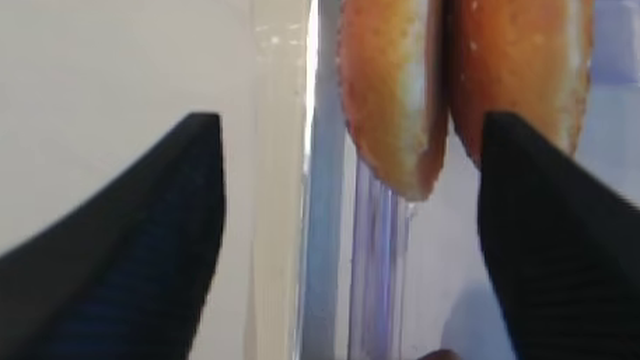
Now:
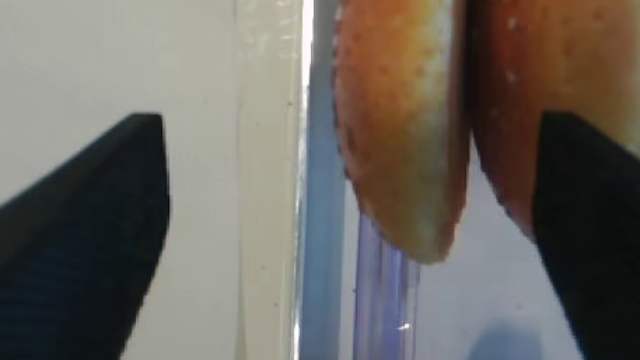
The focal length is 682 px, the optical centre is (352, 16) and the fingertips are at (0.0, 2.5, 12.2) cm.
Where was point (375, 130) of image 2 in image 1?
[370, 78]
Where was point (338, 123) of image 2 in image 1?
[341, 82]
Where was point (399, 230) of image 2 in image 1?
[387, 160]
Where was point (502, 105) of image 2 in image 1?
[467, 70]
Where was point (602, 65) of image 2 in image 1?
[538, 30]
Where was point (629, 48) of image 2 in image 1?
[558, 18]
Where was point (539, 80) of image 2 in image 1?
[493, 44]
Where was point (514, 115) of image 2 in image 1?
[476, 76]
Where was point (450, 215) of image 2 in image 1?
[428, 151]
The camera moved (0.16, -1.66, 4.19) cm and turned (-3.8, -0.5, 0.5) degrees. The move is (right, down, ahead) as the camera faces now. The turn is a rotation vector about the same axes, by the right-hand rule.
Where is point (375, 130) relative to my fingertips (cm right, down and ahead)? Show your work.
In image 1: (370, 78)
Lens distortion: small
Corrected for the turn = (370, 78) rotated by (3.8, 0.5, -0.5) degrees = (376, 32)
Shift in y = 32 - 130 = -98 px
Pixels from centre = 32 - 16 = 16 px
Depth = (focal length * move down - pixels from centre * move ahead) / shift = (682 * (-1.66) - 16 * 4.19) / (-98) = (-1132.12 - 67.04) / (-98) = -1199.16 / (-98) = 12.2 cm
Right of the camera = (x - centre x) * depth / focal length = (375 - 352) * 12.2 / 682 = 0.4 cm
Down from the camera = (y - centre y) * depth / focal length = (130 - 16) * 12.2 / 682 = 2.0 cm
From the fingertips = (right, down, depth) - fingertips = (0.4, 2.0, 12.2) - (0.0, 2.5, 12.2) = (0.4, -0.5, 0.0) cm
Between the fingers? yes
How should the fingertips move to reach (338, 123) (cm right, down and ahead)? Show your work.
In image 1: (341, 82)
Lens distortion: small
Corrected for the turn = (341, 82) rotated by (3.8, 0.5, -0.5) degrees = (347, 37)
Shift in y = 37 - 123 = -86 px
Pixels from centre = 37 - 16 = 21 px
Depth = (focal length * move down - pixels from centre * move ahead) / shift = (682 * (-1.66) - 21 * 4.19) / (-86) = (-1132.12 - 87.99) / (-86) = -1220.11 / (-86) = 14.2 cm
Right of the camera = (x - centre x) * depth / focal length = (338 - 352) * 14.2 / 682 = -0.3 cm
Down from the camera = (y - centre y) * depth / focal length = (123 - 16) * 14.2 / 682 = 2.2 cm
From the fingertips = (right, down, depth) - fingertips = (-0.3, 2.2, 14.2) - (0.0, 2.5, 12.2) = (-0.3, -0.3, 2.0) cm
Between the fingers? no
